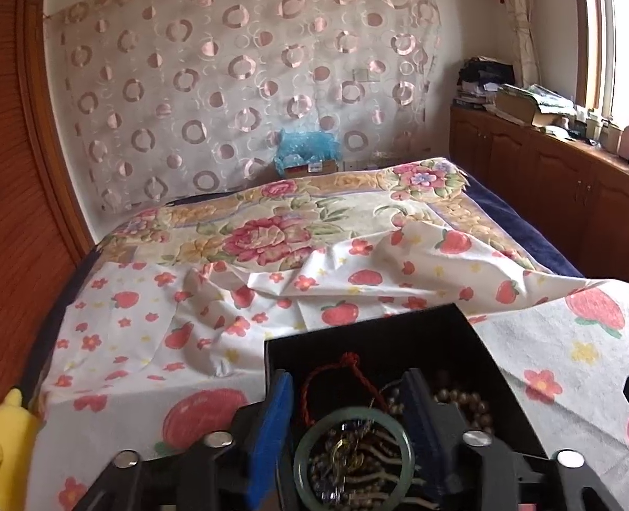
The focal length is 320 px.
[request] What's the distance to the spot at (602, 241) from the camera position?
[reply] 94 centimetres
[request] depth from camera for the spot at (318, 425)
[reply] 17 centimetres
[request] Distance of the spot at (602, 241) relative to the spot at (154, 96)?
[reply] 233 centimetres
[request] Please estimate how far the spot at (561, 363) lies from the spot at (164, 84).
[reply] 200 centimetres
